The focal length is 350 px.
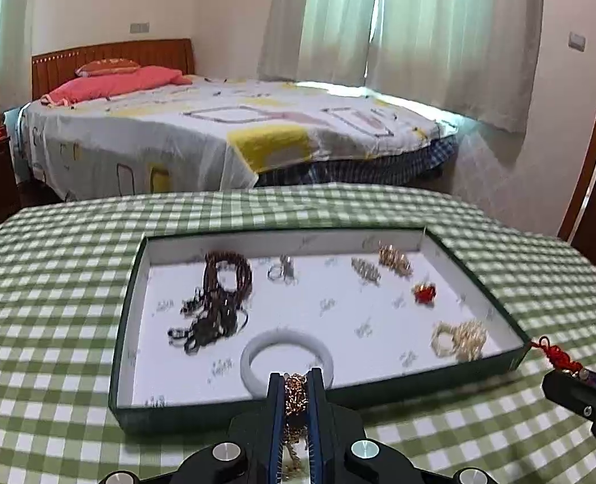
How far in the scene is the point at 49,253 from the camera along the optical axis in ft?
1.17

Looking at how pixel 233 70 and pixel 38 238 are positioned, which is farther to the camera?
pixel 233 70

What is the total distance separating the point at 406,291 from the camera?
1.138 ft

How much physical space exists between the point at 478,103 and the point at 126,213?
5.390 feet

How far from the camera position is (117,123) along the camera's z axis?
82.9 centimetres

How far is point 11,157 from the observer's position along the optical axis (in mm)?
1633

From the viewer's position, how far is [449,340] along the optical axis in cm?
28.3

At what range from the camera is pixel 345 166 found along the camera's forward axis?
0.91m

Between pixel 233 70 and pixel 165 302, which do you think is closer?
pixel 165 302

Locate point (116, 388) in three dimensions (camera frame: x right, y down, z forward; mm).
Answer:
(-114, 87, 181)

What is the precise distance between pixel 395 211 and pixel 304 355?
38.5cm

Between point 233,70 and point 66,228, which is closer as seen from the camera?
point 66,228

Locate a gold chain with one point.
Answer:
(293,399)

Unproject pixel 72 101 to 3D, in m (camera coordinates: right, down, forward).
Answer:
(-1.234, -0.839, 1.540)

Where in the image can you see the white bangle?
[288,357]

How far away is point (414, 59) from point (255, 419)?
1856 millimetres

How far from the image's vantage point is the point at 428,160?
1.48 metres

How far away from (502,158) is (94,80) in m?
2.29

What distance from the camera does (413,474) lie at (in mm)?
58
